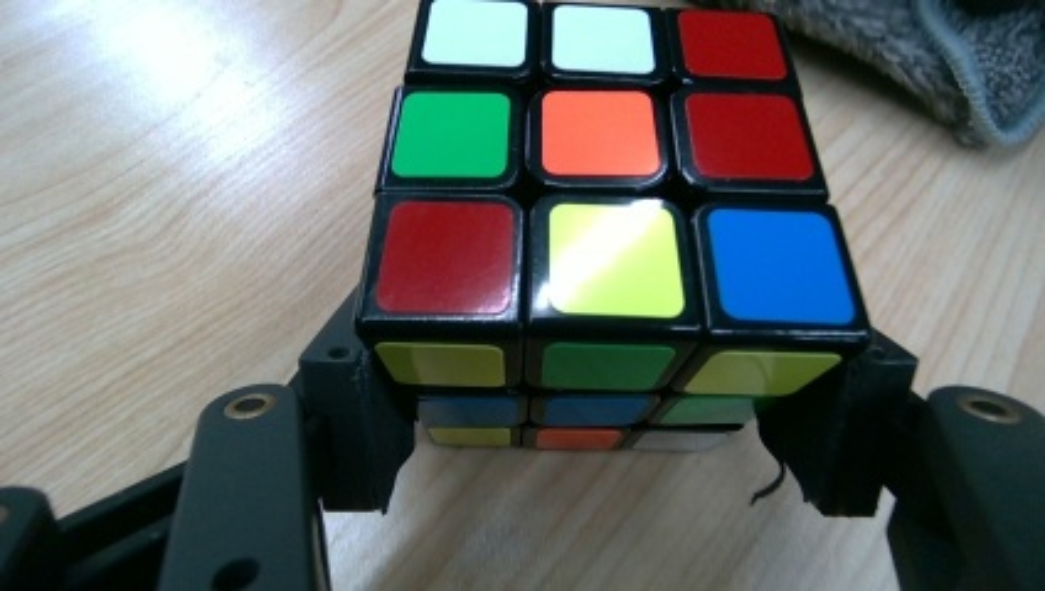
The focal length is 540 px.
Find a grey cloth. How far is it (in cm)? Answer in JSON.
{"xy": [959, 55], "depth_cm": 13.7}
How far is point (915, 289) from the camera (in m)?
0.123
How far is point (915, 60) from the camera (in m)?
0.142
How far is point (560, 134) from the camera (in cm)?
6.5
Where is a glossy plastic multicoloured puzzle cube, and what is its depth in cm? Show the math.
Pixel: (612, 289)
Edge pixels: (374, 219), (842, 235)
Size in the image = sqrt((842 - 374)^2 + (235 - 219)^2) = 468 px
True size ≈ 5.4 cm
Distance = focal length * true size / size in the image = 540 * 5.4 / 468 = 6.2 cm
